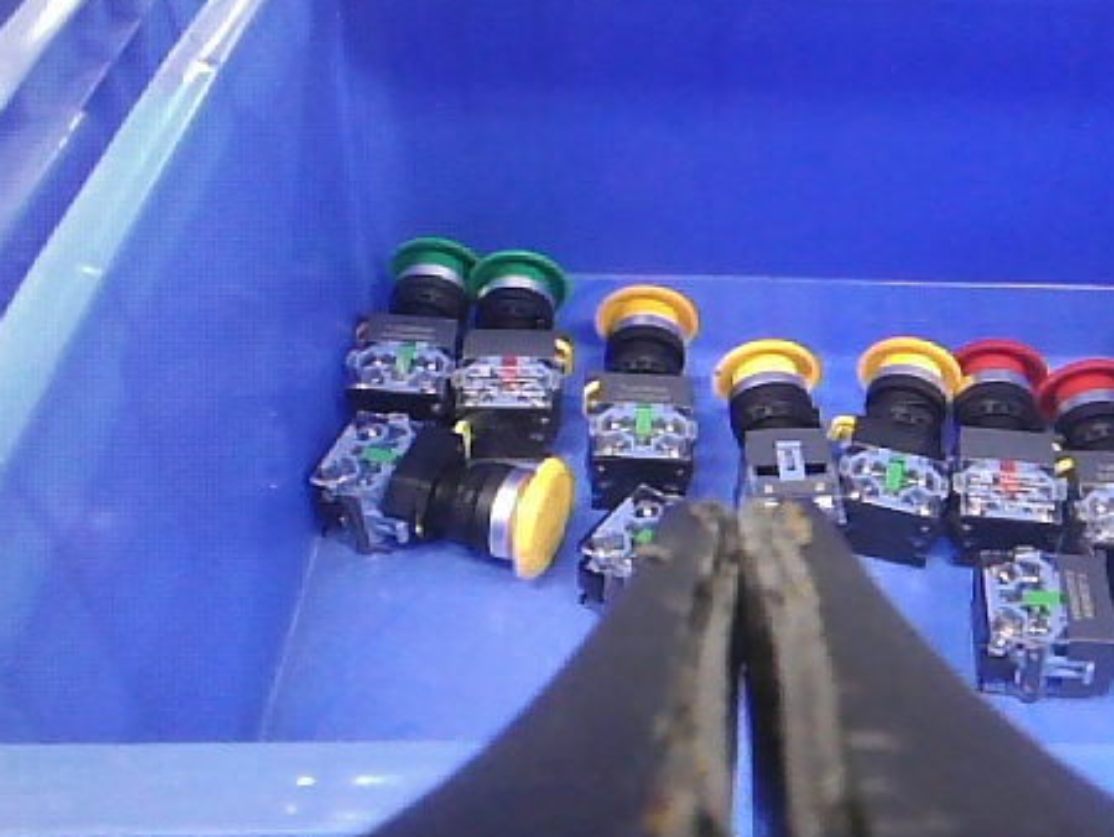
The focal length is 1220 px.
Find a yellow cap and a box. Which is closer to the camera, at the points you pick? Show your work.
Yellow cap: at (543, 508), depth ≈ 37.7 cm
Box: at (1043, 125), depth ≈ 46.0 cm
Depths: 37.7 < 46.0
Closer: yellow cap
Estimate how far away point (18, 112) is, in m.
0.317
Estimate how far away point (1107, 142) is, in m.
0.466
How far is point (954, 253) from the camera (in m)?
0.499
